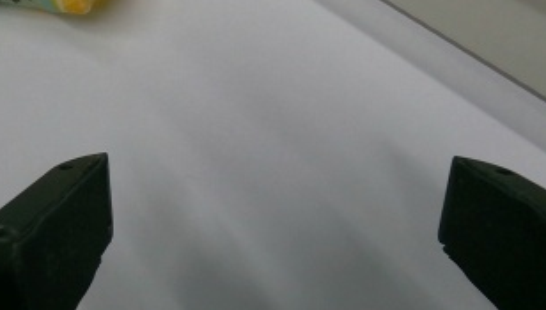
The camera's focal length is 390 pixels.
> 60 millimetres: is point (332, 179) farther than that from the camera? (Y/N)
Y
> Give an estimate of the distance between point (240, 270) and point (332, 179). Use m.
roughly 0.043 metres
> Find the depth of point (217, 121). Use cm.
roughly 14.1 centimetres
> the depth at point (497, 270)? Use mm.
roughly 78 millimetres
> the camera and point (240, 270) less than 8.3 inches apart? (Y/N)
Y
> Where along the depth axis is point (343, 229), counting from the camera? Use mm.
roughly 128 millimetres
